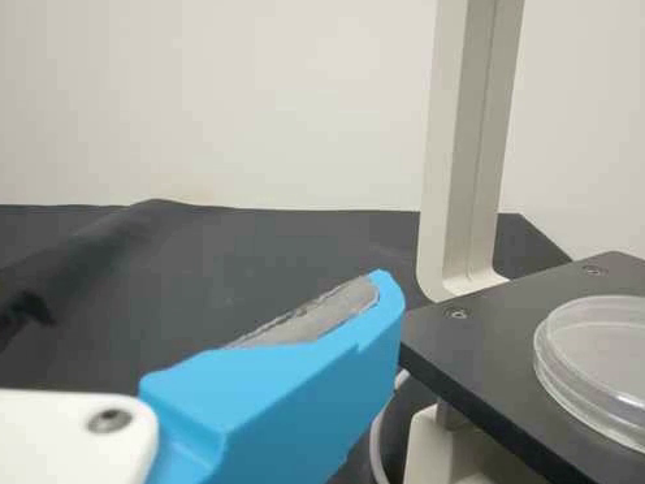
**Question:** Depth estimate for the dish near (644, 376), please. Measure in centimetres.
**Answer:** 21.8 cm, roughly.

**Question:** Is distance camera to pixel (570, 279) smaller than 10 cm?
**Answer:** No.

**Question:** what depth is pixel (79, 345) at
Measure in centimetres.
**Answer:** Its depth is about 59.1 cm.

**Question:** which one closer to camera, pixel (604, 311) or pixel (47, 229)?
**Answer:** Should be pixel (604, 311).

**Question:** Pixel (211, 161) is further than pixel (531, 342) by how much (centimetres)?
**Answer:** Depth difference is 79.0 cm.

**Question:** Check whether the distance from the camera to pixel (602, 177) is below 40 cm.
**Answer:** No.

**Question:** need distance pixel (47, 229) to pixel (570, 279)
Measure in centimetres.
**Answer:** approx 90.6 cm

